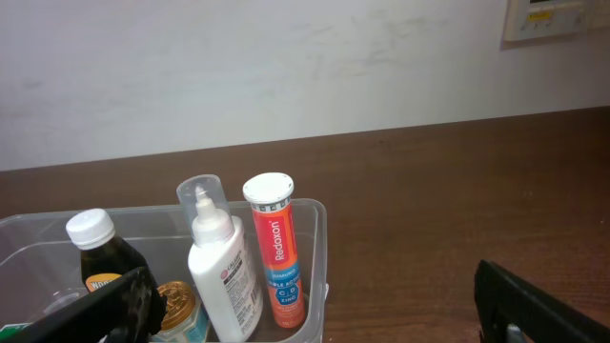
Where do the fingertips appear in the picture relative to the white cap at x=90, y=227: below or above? Below.
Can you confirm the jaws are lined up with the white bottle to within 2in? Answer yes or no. No.
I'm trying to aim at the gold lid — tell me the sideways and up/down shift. 4.1in left, 4.8in down.
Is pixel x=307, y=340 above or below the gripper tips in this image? Below.
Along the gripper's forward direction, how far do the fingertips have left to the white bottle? 3.7in.
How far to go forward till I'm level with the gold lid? 4.5in.
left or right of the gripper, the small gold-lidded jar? Left.
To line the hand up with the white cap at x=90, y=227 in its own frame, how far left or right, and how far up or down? 6.4in left, 2.5in down.
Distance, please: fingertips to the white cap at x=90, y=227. 8.3in.
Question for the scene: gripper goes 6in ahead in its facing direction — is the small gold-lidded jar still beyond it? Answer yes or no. No.
